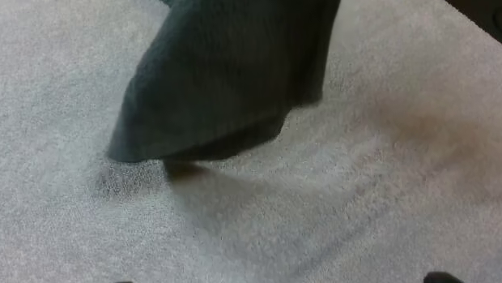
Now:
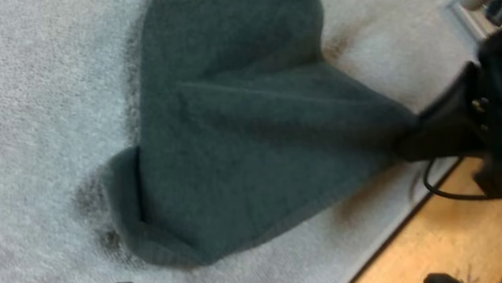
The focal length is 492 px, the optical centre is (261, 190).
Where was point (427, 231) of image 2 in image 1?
out of view
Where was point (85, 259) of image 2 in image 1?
out of view
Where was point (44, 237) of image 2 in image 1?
out of view
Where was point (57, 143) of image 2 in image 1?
[189, 265]
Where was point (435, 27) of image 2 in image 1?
out of view
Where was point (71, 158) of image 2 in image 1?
[200, 277]
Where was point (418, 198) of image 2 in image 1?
out of view
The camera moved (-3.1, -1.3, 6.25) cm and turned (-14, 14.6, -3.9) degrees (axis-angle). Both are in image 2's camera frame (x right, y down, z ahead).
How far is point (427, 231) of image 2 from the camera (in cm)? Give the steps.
Match in image 1: out of view, so can't triangulate
Estimated depth ≈ 45.0 cm
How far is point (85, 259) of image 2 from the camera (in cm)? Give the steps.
Match in image 1: out of view, so can't triangulate
Estimated depth ≈ 32.4 cm
